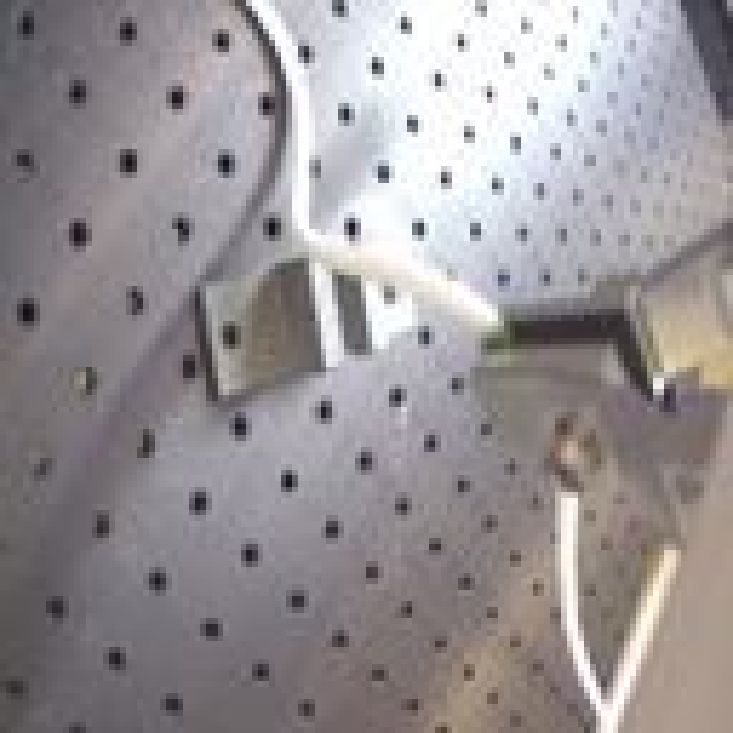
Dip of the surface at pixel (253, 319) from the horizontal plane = 1 degree
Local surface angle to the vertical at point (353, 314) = 2 degrees
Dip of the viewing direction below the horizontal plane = 55 degrees
